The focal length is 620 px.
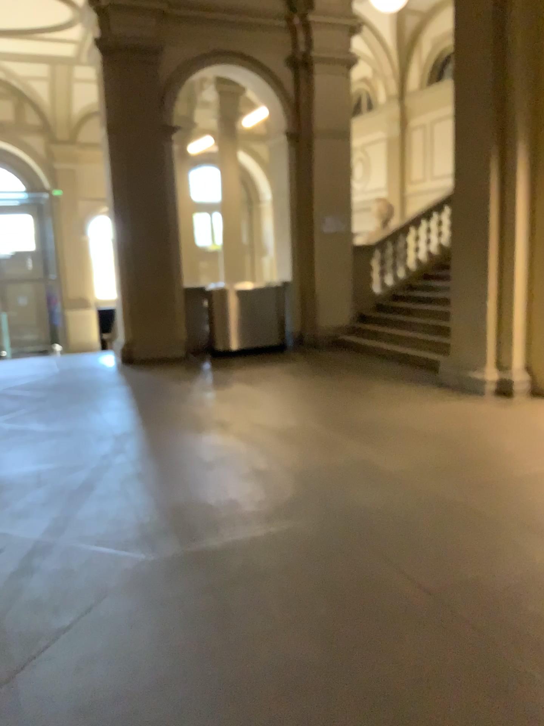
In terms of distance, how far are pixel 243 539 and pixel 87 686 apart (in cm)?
118

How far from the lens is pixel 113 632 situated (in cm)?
243

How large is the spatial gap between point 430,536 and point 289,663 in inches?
47.0

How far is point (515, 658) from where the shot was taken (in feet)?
7.24

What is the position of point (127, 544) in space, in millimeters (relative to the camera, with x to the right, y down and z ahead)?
(-742, 935, 3156)

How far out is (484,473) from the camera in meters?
3.94

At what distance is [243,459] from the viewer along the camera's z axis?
172 inches

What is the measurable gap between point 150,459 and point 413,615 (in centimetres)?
244

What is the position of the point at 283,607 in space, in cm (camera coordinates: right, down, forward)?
(4, 102, 256)

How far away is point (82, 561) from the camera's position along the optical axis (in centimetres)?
299

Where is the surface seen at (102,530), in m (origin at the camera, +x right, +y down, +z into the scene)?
(-0.92, 0.91, 3.33)

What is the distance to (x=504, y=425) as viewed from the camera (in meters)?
4.91

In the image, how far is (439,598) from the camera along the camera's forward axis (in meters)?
2.58

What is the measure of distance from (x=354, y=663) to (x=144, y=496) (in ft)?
6.31

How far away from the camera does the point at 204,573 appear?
9.35ft

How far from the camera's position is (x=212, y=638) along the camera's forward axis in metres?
2.37
